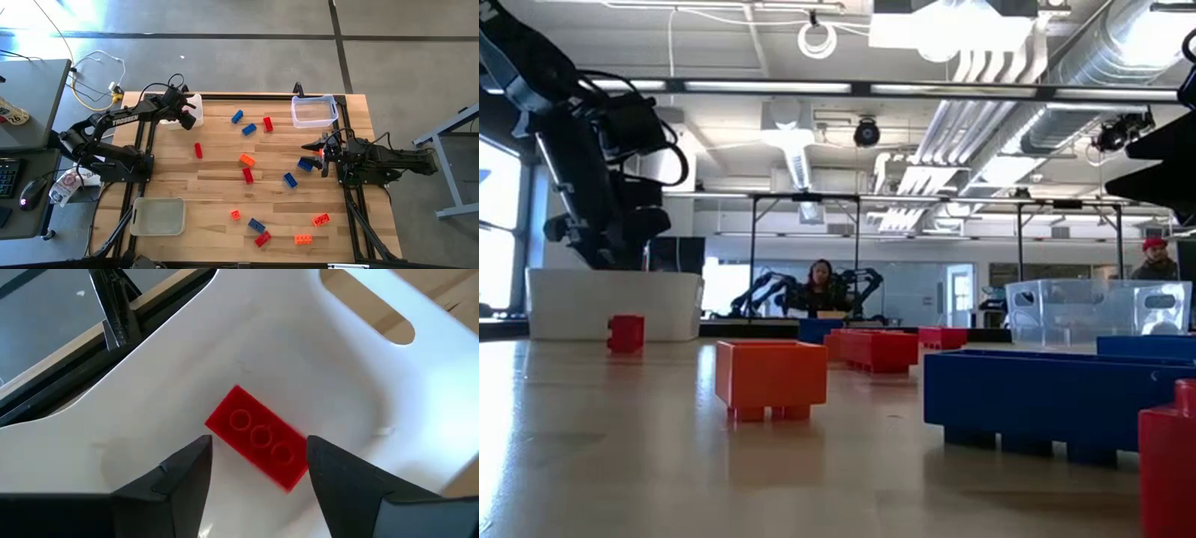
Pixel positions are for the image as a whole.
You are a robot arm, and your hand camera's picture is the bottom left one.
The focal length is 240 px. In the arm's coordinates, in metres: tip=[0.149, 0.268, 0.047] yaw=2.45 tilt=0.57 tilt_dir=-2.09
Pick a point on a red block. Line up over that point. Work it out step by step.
Red block: pixel (257, 437)
Spot straight below the gripper: (265, 449)
Gap right in the picture ≈ -0.004 m
Gap up in the picture ≈ 0.007 m
Picture right, in the arm's axes = (cos(yaw), sin(yaw)) = (cos(2.45), sin(2.45)) = (-0.770, 0.638)
Picture up, in the arm's axes = (-sin(yaw), cos(yaw)) = (-0.638, -0.770)
Move = gap right × picture right + gap up × picture up = -0.004 × (-0.770, 0.638) + 0.007 × (-0.638, -0.770) = (-0.001, -0.008) m
New position = tip + move = (0.149, 0.268) + (-0.001, -0.008) = (0.148, 0.260) m
Distance to move = √((-0.001)² + (-0.008)²) = 0.008 m
Lined up to begin with (within 0.02 m)? 0.008 < 0.02, so yes
